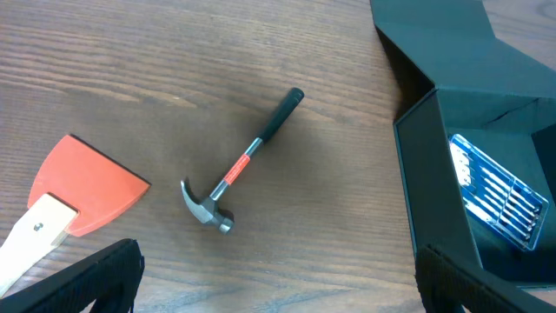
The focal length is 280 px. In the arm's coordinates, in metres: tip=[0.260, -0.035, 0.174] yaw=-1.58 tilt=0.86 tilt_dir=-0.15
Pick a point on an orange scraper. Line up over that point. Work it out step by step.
Orange scraper: at (85, 189)
Where the gripper would land: (246, 266)
Offset right in the image: about -0.152 m
Offset up in the image: about 0.063 m
Image right, in the arm's axes = (cos(yaw), sin(yaw)) = (cos(-1.58), sin(-1.58)) = (-0.009, -1.000)
Image up, in the arm's axes = (-sin(yaw), cos(yaw)) = (1.000, -0.009)
Move = offset right * image right + offset up * image up = -0.152 * (-0.009, -1.000) + 0.063 * (1.000, -0.009) = (0.064, 0.151) m
Goal = tip + move = (0.260, -0.035) + (0.064, 0.151) = (0.324, 0.116) m
Distance to move = sqrt(0.064^2 + 0.151^2) = 0.164 m
Lined up before moving (within 0.02 m)? 0.164 >= 0.02, so no
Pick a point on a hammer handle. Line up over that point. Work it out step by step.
Hammer handle: at (296, 95)
Where the gripper would land: (246, 266)
Offset right in the image: about 0.048 m
Offset up in the image: about 0.188 m
Image right, in the arm's axes = (cos(yaw), sin(yaw)) = (cos(-1.58), sin(-1.58)) = (-0.009, -1.000)
Image up, in the arm's axes = (-sin(yaw), cos(yaw)) = (1.000, -0.009)
Move = offset right * image right + offset up * image up = 0.048 * (-0.009, -1.000) + 0.188 * (1.000, -0.009) = (0.188, -0.050) m
Goal = tip + move = (0.260, -0.035) + (0.188, -0.050) = (0.448, -0.085) m
Distance to move = sqrt(0.188^2 + (-0.050)^2) = 0.195 m
Lined up before moving (within 0.02 m)? 0.195 >= 0.02, so no
